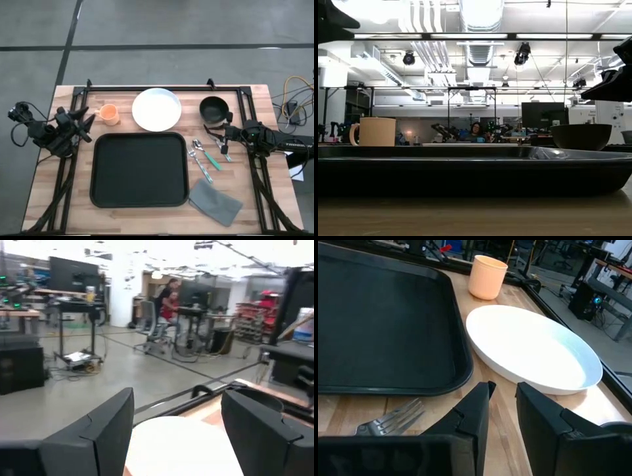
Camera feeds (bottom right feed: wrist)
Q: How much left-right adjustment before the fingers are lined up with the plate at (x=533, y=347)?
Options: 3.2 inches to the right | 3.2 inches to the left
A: 3.2 inches to the right
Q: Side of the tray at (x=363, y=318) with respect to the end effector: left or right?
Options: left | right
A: left
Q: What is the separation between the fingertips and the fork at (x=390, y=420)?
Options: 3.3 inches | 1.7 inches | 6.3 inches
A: 6.3 inches
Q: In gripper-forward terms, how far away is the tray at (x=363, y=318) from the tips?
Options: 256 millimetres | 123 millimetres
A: 256 millimetres
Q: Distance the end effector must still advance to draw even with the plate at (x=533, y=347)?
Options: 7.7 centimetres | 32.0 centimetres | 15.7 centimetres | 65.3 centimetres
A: 32.0 centimetres
